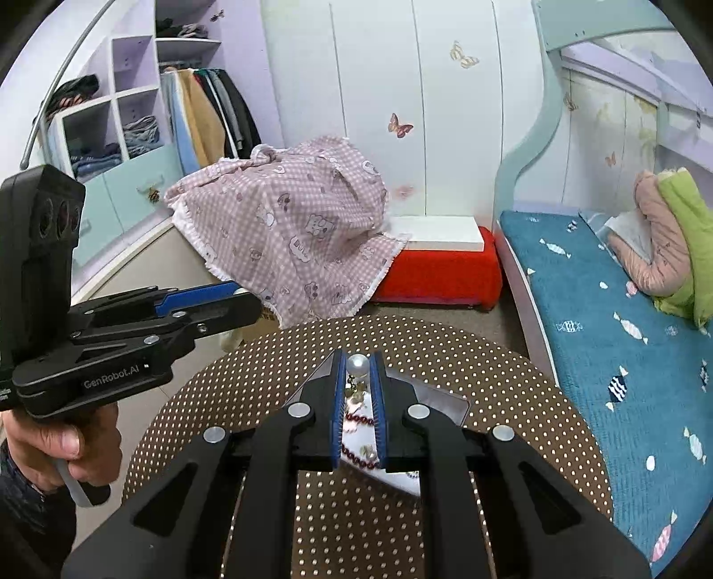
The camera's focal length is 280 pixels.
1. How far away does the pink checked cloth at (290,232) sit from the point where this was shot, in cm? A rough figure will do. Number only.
80
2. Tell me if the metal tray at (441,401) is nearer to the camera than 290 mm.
Yes.
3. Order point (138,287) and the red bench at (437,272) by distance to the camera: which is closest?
point (138,287)
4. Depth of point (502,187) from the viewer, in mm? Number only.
1198
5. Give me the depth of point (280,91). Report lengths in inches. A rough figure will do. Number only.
44
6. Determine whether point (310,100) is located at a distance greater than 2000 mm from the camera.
No.
